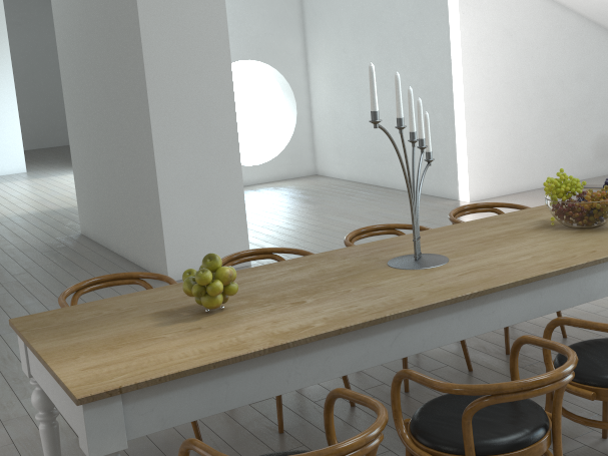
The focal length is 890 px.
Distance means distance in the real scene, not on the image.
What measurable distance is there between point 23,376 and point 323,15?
7.19 metres

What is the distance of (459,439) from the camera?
9.19ft

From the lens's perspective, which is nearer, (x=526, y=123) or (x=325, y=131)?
(x=526, y=123)

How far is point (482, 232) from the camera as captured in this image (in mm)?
4230

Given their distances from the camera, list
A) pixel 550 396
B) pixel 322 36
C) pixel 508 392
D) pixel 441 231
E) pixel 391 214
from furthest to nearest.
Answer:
pixel 322 36
pixel 391 214
pixel 441 231
pixel 550 396
pixel 508 392

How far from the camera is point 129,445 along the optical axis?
420cm

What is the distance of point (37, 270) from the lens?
26.0ft

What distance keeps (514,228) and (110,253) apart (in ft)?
16.3

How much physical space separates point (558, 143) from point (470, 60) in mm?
1555

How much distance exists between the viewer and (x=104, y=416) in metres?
2.70

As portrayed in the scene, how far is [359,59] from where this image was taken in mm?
10669

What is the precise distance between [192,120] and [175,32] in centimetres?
68

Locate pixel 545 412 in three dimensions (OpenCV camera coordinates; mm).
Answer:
(812, 620, 2960)

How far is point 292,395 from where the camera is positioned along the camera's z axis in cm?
458

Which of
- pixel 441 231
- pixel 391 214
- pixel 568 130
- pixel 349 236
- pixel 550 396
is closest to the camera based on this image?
pixel 550 396

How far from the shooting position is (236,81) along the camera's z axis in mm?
18821

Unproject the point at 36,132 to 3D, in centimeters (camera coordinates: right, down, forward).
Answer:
(-560, -202, 1918)

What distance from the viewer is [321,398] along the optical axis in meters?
4.50

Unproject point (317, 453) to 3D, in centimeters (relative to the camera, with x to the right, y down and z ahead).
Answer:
(4, 57, 228)

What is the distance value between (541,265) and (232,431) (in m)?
1.66

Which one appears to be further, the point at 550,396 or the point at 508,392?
the point at 550,396

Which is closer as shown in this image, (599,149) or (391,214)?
(391,214)

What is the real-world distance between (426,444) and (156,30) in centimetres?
471
